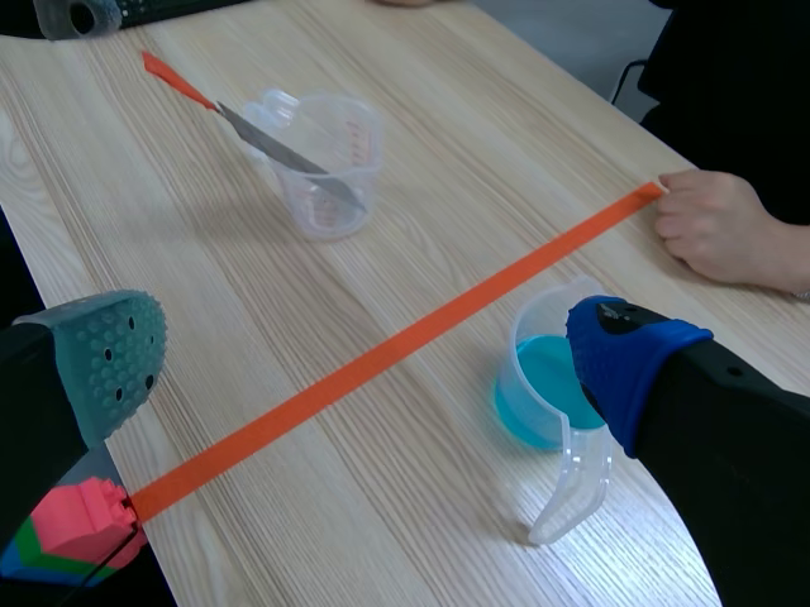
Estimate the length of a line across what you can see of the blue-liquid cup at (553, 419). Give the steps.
True span ~ 14.8 cm
Endpoints: (546, 291), (560, 537)
Apparent span = sqrt((560 - 546)**2 + (537 - 291)**2) = 246 px
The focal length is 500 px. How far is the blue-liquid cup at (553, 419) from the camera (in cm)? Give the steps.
Depth = focal length * true span / apparent span = 500 * 14.8 / 246 = 30.1 cm
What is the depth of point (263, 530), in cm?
30.8
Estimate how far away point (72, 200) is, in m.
0.431
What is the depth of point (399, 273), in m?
0.422
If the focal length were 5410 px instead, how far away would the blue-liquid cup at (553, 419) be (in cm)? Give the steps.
Depth = focal length * true span / apparent span = 5410 * 14.8 / 246 = 325.5 cm
